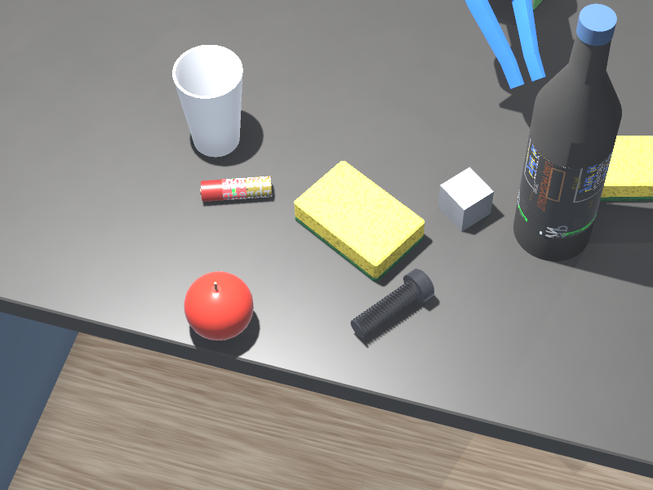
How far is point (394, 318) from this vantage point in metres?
1.288

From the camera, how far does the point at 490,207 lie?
134.3cm

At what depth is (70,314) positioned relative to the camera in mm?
1296

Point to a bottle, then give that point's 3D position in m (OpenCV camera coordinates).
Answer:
(570, 146), at (0.210, -0.085, 1.172)

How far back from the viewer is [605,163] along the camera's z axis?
1.209 m

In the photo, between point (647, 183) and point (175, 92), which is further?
point (175, 92)

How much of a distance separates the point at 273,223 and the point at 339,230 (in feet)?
0.257

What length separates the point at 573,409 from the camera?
1.233 metres

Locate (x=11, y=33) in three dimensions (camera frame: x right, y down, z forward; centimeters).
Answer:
(-34.6, -23.2, 149.6)

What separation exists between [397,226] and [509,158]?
0.531 feet

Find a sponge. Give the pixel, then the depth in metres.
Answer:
(359, 220), 1.313 metres

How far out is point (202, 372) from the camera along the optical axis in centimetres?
216.7

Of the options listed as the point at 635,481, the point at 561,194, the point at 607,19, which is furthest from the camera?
the point at 635,481

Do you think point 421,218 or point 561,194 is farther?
point 421,218

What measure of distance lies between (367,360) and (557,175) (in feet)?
0.799

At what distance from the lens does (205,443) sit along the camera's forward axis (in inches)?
82.64

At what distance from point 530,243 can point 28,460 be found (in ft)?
3.495

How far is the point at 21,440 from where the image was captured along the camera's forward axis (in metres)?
2.071

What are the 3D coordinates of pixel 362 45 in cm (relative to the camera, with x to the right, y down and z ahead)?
(3.9, -21.7, 147.9)
